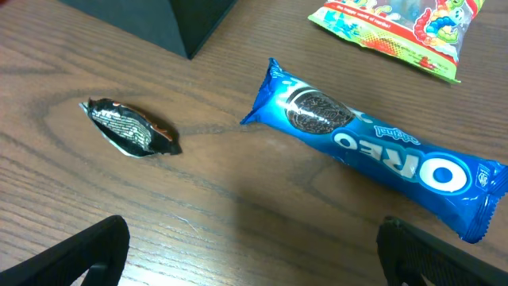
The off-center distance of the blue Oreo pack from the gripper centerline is 0.13 meters right.
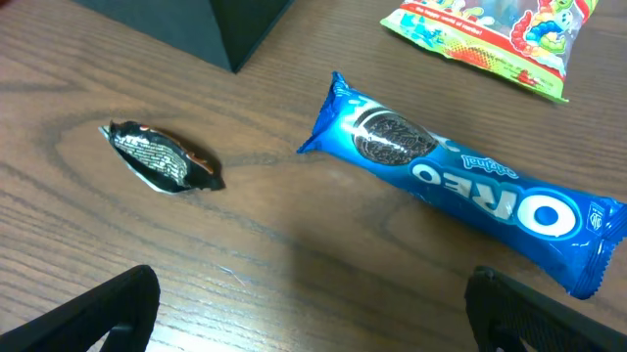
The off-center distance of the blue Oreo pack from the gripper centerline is 0.13 meters right.
